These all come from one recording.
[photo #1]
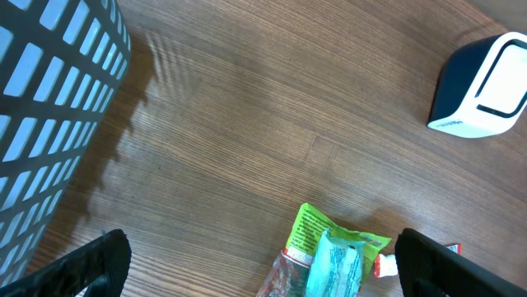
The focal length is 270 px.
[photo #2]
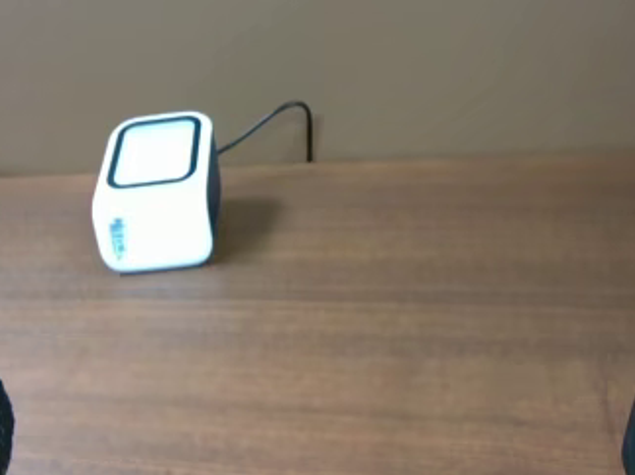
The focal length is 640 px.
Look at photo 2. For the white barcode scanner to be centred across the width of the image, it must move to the right.
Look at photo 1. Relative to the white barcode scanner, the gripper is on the left.
